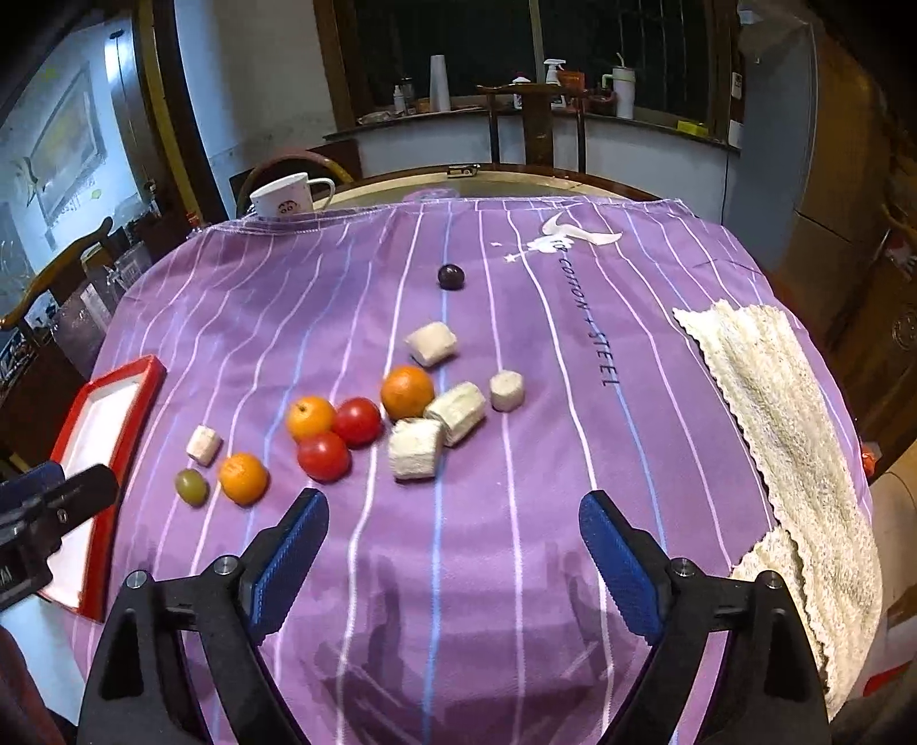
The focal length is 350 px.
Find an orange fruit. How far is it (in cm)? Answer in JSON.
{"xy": [408, 391], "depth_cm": 21.9}
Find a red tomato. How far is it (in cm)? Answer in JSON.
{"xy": [322, 456], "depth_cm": 19.9}
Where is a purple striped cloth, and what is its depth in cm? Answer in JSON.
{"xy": [450, 611], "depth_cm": 15.3}
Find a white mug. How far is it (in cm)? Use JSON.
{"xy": [287, 195], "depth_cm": 43.3}
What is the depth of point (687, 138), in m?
0.98
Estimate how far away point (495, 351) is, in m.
0.27
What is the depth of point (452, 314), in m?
0.31
